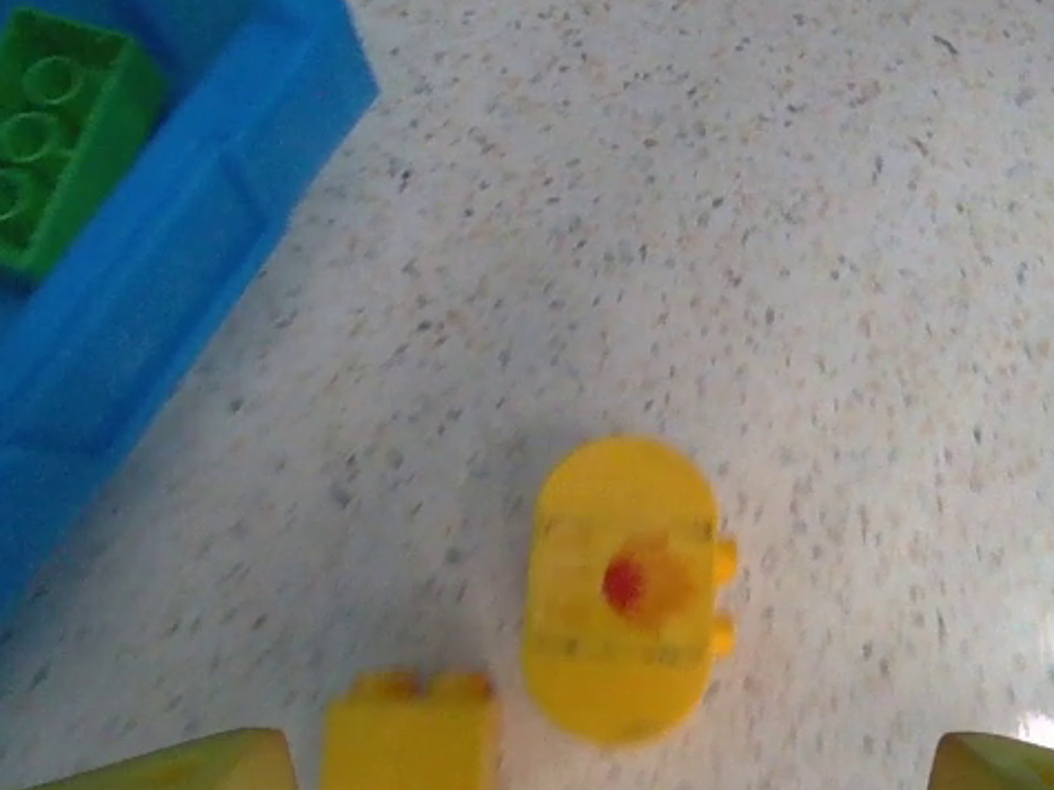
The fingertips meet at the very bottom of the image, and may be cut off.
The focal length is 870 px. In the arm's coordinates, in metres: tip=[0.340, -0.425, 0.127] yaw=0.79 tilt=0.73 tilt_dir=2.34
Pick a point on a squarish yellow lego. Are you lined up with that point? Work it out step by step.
Squarish yellow lego: at (402, 786)
Spot straight below the gripper: (601, 738)
Error right in the picture ≈ -0.038 m
Error up in the picture ≈ -0.010 m
Picture right, in the arm's axes = (cos(yaw), sin(yaw)) = (cos(0.79), sin(0.79)) = (0.704, 0.710)
Picture up, in the arm's axes = (-sin(yaw), cos(yaw)) = (-0.710, 0.704)
Move = error right · picture right + error up · picture up = -0.038 · (0.704, 0.710) + (-0.010) · (-0.710, 0.704) = (-0.020, -0.034) m
Target = tip + move = (0.340, -0.425) + (-0.020, -0.034) = (0.320, -0.459) m
Length of the move = √((-0.020)² + (-0.034)²) = 0.039 m
Lined up (within 0.02 m)? 0.039 ≥ 0.02, so no
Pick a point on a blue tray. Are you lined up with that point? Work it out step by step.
Blue tray: at (154, 265)
Spot straight below the gripper: (601, 738)
Error right in the picture ≈ -0.089 m
Error up in the picture ≈ 0.090 m
Picture right, in the arm's axes = (cos(yaw), sin(yaw)) = (cos(0.79), sin(0.79)) = (0.704, 0.710)
Picture up, in the arm's axes = (-sin(yaw), cos(yaw)) = (-0.710, 0.704)
Move = error right · picture right + error up · picture up = -0.089 · (0.704, 0.710) + 0.090 · (-0.710, 0.704) = (-0.127, 0.000) m
Target = tip + move = (0.340, -0.425) + (-0.127, 0.000) = (0.213, -0.425) m
Length of the move = √((-0.127)² + 0.000²) = 0.127 m
Lined up (within 0.02 m)? 0.127 ≥ 0.02, so no
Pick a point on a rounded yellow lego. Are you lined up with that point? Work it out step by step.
Rounded yellow lego: at (622, 586)
Spot straight below the gripper: (601, 738)
Error right in the picture ≈ 0.004 m
Error up in the picture ≈ 0.029 m
Picture right, in the arm's axes = (cos(yaw), sin(yaw)) = (cos(0.79), sin(0.79)) = (0.704, 0.710)
Picture up, in the arm's axes = (-sin(yaw), cos(yaw)) = (-0.710, 0.704)
Move = error right · picture right + error up · picture up = 0.004 · (0.704, 0.710) + 0.029 · (-0.710, 0.704) = (-0.018, 0.023) m
Target = tip + move = (0.340, -0.425) + (-0.018, 0.023) = (0.322, -0.402) m
Length of the move = √((-0.018)² + 0.023²) = 0.029 m
Lined up (within 0.02 m)? 0.029 ≥ 0.02, so no
